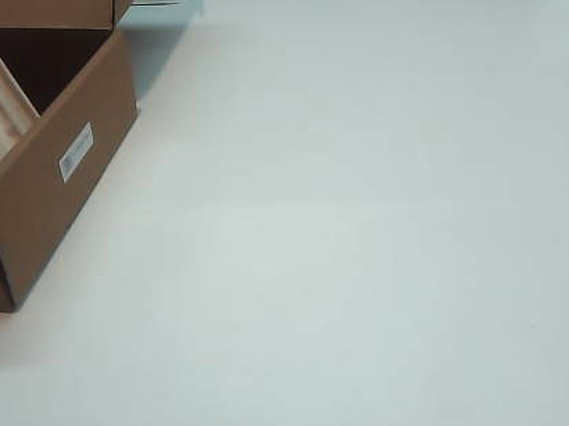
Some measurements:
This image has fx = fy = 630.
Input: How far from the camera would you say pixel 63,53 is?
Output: The depth is 40.8 centimeters.
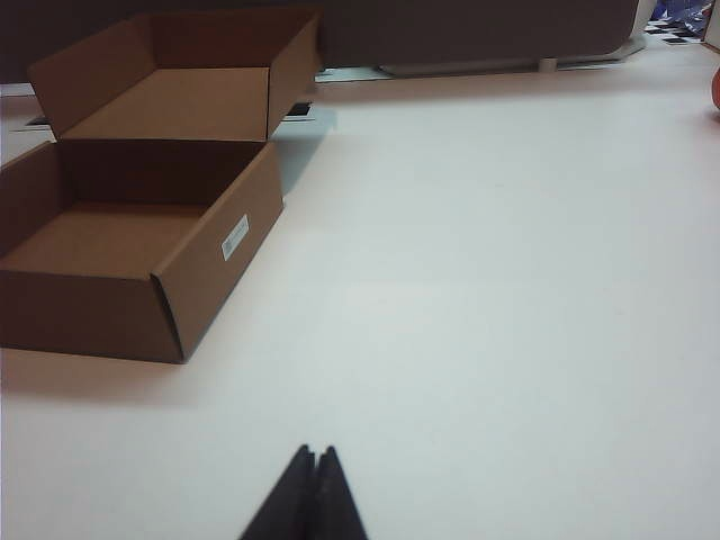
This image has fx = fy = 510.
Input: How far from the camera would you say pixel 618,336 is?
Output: The depth is 29.5 centimeters.
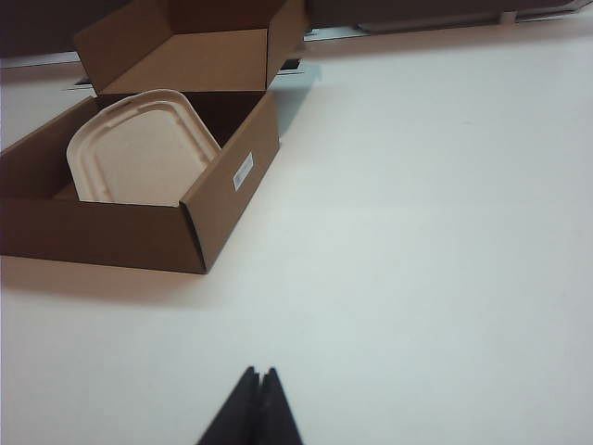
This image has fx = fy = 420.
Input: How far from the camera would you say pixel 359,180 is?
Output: The depth is 37.3 centimeters.
